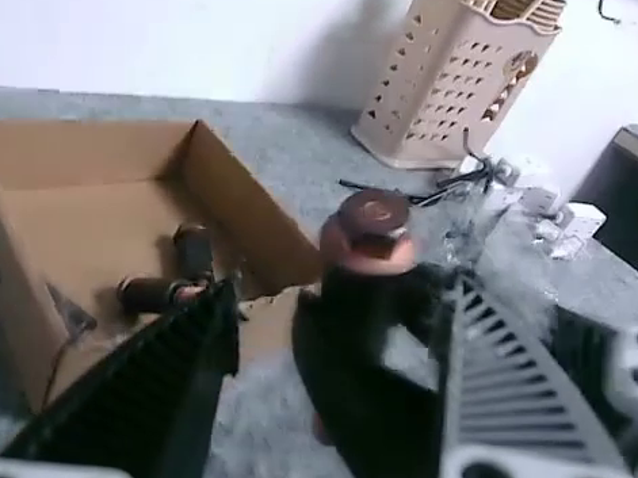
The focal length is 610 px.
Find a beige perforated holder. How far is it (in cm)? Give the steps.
Location: (455, 76)
Endpoints: (414, 167), (486, 15)
Span in pixels = √((486 − 414)² + (167 − 15)²) = 168 px
Actual span ≈ 15.3 cm
Distance from the camera = focal length × actual span / span in pixels = 610 × 15.3 / 168 = 55.6 cm
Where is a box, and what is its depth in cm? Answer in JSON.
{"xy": [6, 210], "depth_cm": 28.0}
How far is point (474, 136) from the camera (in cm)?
63.6
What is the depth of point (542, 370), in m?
0.090
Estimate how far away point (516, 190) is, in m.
0.586
